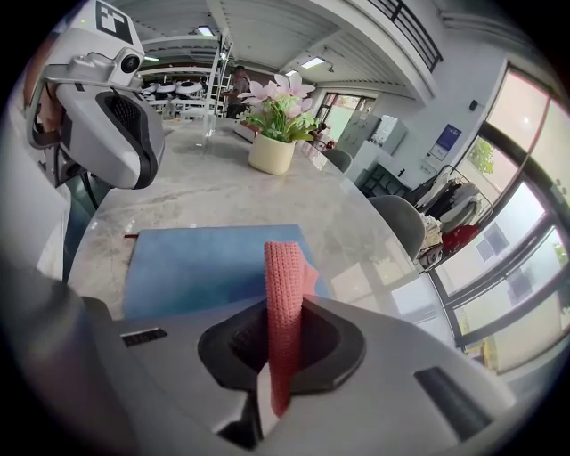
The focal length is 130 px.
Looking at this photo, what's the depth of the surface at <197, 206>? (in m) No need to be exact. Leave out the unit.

0.18

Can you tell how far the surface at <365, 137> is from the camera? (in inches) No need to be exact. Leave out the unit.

94

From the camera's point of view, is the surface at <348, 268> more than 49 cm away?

no

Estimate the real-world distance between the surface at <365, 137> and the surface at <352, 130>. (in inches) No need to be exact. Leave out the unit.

21

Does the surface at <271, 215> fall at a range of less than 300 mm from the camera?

yes

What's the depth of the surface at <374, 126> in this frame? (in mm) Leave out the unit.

2161

